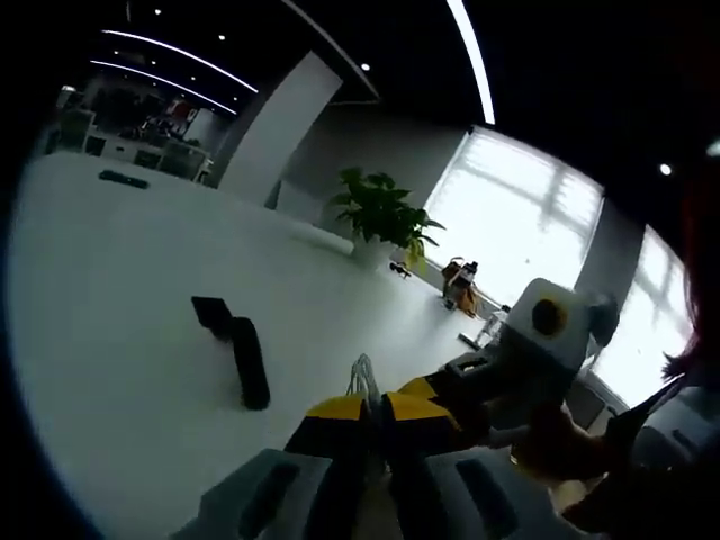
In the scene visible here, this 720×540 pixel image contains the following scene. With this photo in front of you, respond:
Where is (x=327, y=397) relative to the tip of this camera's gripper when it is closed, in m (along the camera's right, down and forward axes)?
(-0.031, 0.039, 0.047)

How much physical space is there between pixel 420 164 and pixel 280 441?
2.763 meters

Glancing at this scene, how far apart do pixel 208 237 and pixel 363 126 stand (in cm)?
324.3

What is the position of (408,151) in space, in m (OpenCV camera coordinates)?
(0.447, -1.569, 2.457)

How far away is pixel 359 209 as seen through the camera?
33.04 inches

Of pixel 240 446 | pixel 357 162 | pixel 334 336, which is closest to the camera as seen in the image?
pixel 240 446

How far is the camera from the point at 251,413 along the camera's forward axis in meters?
0.117

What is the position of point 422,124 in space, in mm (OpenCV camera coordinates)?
(633, -1971, 2388)

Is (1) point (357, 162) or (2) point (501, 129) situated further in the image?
(1) point (357, 162)

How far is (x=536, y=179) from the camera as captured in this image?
5.902 ft

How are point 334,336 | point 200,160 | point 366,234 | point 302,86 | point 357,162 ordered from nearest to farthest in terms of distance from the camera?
point 334,336, point 366,234, point 200,160, point 302,86, point 357,162

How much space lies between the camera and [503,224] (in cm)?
197.8

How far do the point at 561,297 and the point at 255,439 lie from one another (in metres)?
0.211

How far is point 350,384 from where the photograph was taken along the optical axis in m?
0.194

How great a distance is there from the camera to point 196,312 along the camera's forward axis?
6.46 inches

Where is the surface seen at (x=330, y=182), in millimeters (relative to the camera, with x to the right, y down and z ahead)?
(-543, -1360, 2937)

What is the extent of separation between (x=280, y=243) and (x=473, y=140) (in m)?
2.598

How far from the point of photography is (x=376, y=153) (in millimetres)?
2645

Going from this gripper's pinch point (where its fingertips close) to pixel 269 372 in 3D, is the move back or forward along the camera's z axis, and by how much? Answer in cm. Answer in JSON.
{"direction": "forward", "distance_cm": 3.6}

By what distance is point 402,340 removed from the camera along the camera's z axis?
1.224 feet

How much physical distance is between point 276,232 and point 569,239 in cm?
239.5

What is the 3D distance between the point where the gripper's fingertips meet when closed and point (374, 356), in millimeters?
158

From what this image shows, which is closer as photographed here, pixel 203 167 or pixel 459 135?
pixel 203 167

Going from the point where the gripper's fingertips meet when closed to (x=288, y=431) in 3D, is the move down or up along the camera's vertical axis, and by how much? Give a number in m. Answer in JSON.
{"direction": "down", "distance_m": 0.041}

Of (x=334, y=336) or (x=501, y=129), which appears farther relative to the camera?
(x=501, y=129)

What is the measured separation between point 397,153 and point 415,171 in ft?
1.206

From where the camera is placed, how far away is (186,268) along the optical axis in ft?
0.681
